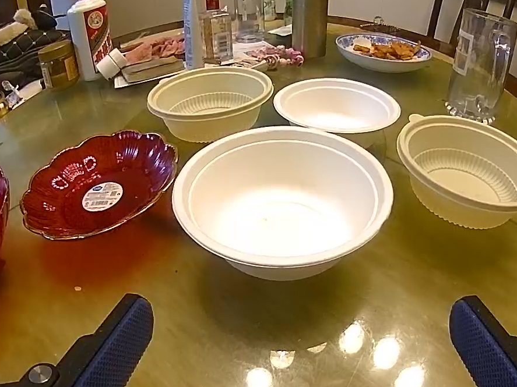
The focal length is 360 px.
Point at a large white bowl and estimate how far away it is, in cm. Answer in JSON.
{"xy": [284, 195], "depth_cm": 33.2}
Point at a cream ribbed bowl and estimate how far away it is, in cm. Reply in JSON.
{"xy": [211, 102], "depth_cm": 46.0}
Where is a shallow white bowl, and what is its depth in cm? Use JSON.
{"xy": [337, 107], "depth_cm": 42.7}
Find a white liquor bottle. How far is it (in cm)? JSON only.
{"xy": [89, 29], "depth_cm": 51.6}
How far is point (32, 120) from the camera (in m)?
0.488
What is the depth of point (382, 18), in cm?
154.3
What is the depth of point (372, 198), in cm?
27.1
